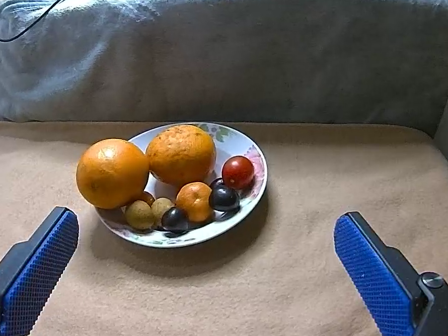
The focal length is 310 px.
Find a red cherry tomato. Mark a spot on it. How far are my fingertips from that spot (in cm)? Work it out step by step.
Where the fingertips would meet: pixel (206, 209), depth ≈ 12.9 cm
Red cherry tomato: pixel (238, 172), depth ≈ 28.2 cm
Ahead = object depth − fingertip depth = 28.2 − 12.9 = 15.3 cm
Right of the fingertips ≈ 3.1 cm
Down from the fingertips ≈ 0.8 cm
Total distance = √(ahead² + right² + down²) = √(15.3² + 3.1² + 0.8²) = 15.6 cm
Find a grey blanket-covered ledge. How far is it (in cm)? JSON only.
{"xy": [202, 48], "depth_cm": 34.6}
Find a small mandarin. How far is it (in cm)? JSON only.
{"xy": [195, 201], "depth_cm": 27.0}
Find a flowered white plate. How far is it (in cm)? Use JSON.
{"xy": [247, 204], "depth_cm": 26.5}
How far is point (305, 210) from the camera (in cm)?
28.2
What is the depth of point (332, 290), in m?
0.205
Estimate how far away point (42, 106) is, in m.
0.414
